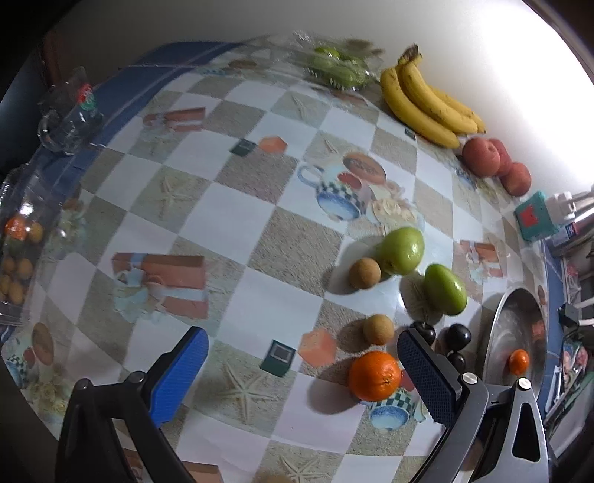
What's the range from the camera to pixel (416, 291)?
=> 200 millimetres
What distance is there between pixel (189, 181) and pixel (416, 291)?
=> 243 millimetres
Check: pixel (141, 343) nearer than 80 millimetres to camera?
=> No
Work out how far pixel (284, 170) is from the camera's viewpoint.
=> 212 millimetres
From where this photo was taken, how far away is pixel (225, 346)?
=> 154 millimetres
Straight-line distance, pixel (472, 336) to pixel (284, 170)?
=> 277 millimetres
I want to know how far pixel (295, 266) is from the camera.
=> 185 millimetres
